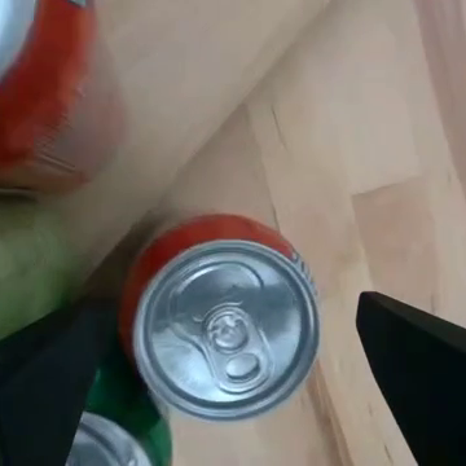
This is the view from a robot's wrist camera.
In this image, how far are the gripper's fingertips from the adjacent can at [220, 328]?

11 millimeters

